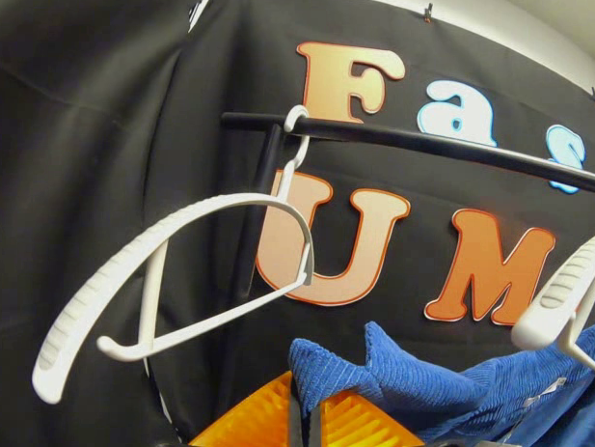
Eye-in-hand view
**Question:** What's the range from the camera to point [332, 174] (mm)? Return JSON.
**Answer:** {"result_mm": 683}

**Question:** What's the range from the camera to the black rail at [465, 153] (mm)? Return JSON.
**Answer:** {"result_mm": 207}

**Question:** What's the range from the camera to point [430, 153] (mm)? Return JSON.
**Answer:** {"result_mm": 217}

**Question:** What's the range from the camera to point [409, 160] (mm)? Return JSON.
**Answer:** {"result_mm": 682}

